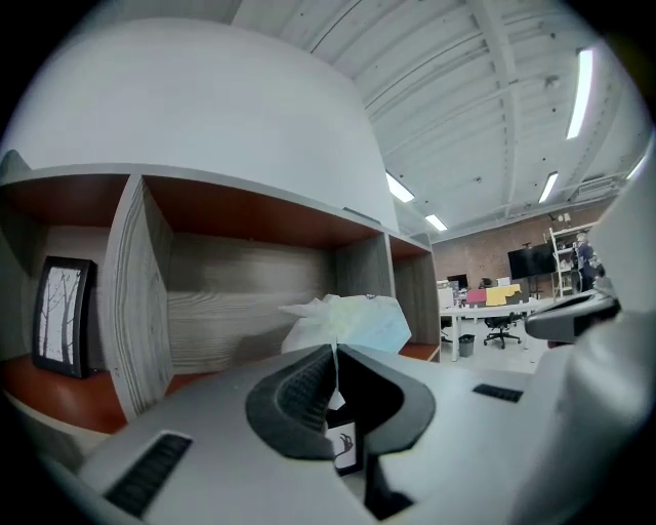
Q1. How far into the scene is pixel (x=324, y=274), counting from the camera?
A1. Pixel (x=324, y=274) appears at a camera distance of 31.8 centimetres.

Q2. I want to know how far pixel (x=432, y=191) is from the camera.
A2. From the lens, pixel (x=432, y=191) is about 247.4 centimetres away.

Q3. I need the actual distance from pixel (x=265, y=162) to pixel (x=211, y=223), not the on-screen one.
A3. The actual distance between pixel (x=265, y=162) and pixel (x=211, y=223) is close to 19.2 centimetres.

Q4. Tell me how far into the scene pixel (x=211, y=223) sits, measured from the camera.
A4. From where the picture was taken, pixel (x=211, y=223) is about 16.1 centimetres away.

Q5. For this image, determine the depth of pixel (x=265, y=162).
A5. Pixel (x=265, y=162) appears at a camera distance of 26.8 centimetres.

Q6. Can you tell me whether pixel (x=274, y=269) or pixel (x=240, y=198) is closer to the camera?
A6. Between pixel (x=274, y=269) and pixel (x=240, y=198), the one that comes first in depth is pixel (x=240, y=198).

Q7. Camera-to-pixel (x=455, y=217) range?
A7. The camera sees pixel (x=455, y=217) at a depth of 339.1 centimetres.

